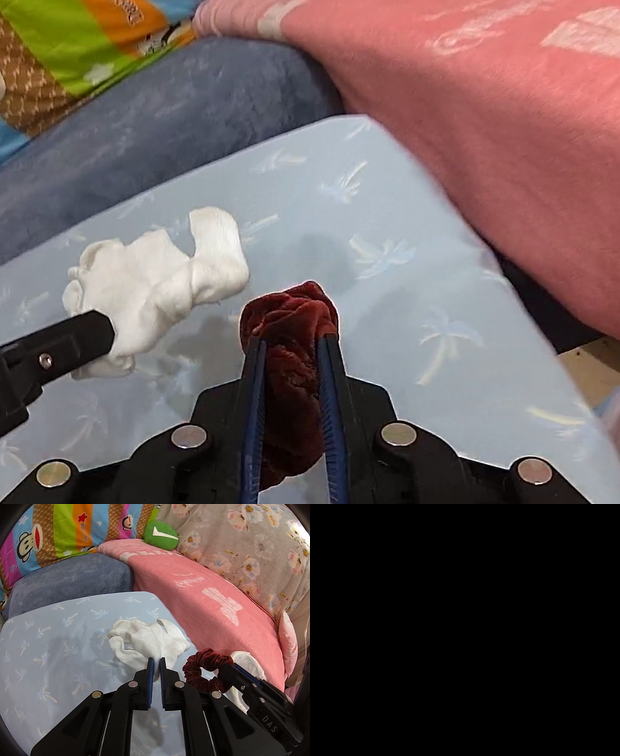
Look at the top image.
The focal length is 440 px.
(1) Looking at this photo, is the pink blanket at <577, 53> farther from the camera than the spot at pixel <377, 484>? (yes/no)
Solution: yes
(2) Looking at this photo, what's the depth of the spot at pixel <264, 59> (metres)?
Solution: Roughly 0.675 metres from the viewpoint.
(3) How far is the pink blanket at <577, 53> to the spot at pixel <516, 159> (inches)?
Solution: roughly 4.9 inches
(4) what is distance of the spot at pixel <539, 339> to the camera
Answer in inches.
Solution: Approximately 9.0 inches.
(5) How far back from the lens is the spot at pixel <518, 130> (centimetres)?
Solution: It's about 37.0 centimetres away.
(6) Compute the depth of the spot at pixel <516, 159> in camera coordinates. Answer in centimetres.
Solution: Estimated at 39.4 centimetres.
